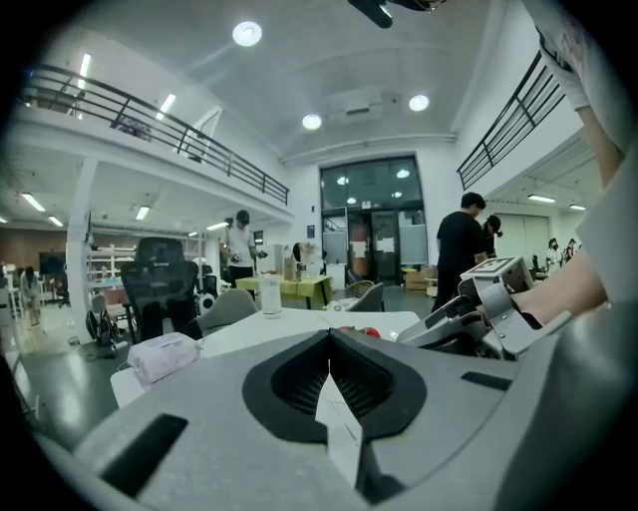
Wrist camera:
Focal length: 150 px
Camera-to-surface at 409,313 range? No need to be exact. Reply in plain English.
It's roughly 0.6 m from the lens.

Could you estimate how far the surface at 435,254 is from the camera? No need to be exact. Reply in plain English.
4.2 m, roughly.

What's the range from the camera to the surface at 358,138? No need to be exact. Reply in plain English.
Roughly 4.4 m from the viewpoint.

